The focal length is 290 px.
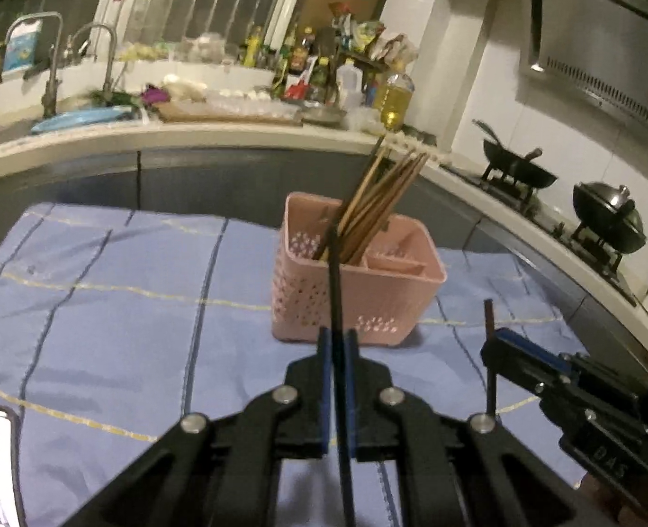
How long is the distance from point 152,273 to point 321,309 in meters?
0.20

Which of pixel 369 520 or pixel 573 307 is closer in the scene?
pixel 369 520

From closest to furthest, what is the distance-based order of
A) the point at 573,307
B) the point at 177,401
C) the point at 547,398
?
the point at 547,398 < the point at 177,401 < the point at 573,307

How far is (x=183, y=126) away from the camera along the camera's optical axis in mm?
515

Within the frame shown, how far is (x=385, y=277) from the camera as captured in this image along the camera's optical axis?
0.25 metres

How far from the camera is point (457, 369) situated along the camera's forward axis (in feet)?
1.03

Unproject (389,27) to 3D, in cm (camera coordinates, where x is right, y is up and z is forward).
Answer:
(29.6, 114.1, 104.2)

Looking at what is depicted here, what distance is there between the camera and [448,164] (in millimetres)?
910

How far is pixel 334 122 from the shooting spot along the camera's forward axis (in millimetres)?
899

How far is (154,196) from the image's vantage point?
53.7cm

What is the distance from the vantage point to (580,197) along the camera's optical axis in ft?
1.99

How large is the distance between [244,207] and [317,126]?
1.232 feet

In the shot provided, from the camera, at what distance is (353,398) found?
7.9 cm

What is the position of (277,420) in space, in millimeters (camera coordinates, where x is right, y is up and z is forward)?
(-13, -43, 72)

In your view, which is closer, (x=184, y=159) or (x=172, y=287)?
(x=172, y=287)

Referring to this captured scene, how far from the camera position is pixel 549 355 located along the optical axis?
4.61 inches

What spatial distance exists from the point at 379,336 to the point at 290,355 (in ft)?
0.33

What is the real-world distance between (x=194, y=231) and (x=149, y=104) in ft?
1.79

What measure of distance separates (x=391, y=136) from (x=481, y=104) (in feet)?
1.76

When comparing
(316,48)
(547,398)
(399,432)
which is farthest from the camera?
(316,48)

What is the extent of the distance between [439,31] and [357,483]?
155.6cm

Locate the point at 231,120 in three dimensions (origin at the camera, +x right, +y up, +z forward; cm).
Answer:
(-22.2, 34.0, 61.2)

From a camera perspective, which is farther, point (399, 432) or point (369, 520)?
point (369, 520)
